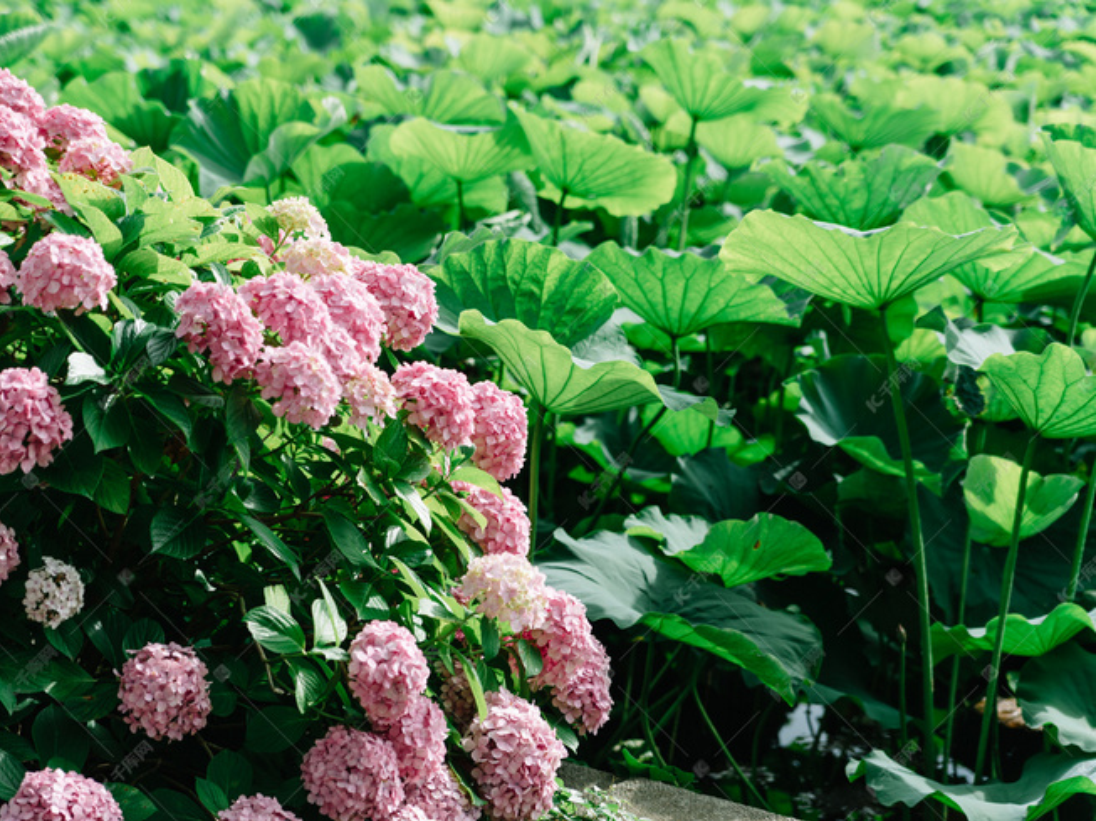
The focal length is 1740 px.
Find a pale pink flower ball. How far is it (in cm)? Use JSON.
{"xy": [514, 759], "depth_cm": 203.9}
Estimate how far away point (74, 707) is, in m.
1.942
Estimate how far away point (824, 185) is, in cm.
287.8
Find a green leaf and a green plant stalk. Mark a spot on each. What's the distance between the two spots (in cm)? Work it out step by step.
Green leaf: at (851, 257), depth ≈ 227.6 cm
Green plant stalk: at (915, 553), depth ≈ 239.9 cm
Difference across the image ≈ 41.2 cm
Depth difference = 239.9 − 227.6 = 12.3 cm
Straight-line distance = √(difference across the image² + depth difference²) = √(41.2² + 12.3²) = 43.0 cm
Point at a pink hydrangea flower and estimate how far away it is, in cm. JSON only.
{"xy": [573, 664], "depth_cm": 214.1}
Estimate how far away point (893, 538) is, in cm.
281.8
